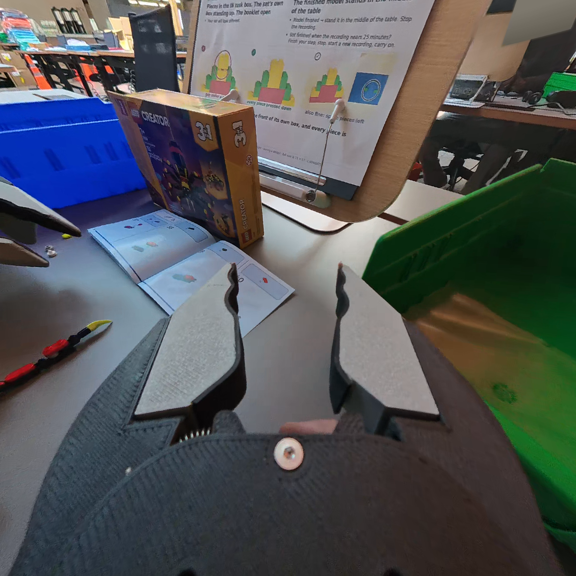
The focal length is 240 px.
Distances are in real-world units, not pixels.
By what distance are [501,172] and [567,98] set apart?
563 millimetres

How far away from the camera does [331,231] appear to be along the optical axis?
1.102ft

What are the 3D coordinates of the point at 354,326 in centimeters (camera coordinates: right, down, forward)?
(2.4, 1.4, 8.9)

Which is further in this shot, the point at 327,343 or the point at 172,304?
the point at 172,304

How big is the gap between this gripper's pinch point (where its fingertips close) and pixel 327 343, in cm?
9.2

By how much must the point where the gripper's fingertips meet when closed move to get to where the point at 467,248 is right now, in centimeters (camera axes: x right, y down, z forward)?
(17.8, -2.5, 8.7)

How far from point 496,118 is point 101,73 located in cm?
486.2

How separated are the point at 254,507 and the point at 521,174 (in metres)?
0.324

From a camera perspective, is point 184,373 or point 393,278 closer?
point 184,373

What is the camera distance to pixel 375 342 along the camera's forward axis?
0.267 feet

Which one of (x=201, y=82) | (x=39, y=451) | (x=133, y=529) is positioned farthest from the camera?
(x=201, y=82)

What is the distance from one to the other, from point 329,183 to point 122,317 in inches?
9.60

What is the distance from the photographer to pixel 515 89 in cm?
130.9

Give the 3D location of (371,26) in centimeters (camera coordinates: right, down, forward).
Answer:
(7.5, -23.2, 21.5)

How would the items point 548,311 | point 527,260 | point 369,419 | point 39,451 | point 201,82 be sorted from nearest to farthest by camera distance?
point 369,419, point 39,451, point 548,311, point 527,260, point 201,82

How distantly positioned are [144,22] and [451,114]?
164.3 cm

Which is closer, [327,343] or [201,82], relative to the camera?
[327,343]

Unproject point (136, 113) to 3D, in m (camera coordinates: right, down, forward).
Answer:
(-0.169, -0.193, 0.268)

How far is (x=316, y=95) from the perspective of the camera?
250 mm

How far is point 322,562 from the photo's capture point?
0.037 meters

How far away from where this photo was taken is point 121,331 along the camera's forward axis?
0.215 m

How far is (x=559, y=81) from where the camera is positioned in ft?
3.933

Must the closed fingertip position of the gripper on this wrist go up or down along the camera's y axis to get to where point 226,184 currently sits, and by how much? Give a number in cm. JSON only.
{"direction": "up", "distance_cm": 9.0}

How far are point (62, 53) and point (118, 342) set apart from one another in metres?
5.513

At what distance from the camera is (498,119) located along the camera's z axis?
1.137m

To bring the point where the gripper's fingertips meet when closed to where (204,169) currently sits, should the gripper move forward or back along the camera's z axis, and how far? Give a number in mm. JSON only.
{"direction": "forward", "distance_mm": 98}

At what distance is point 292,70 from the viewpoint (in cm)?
25.8
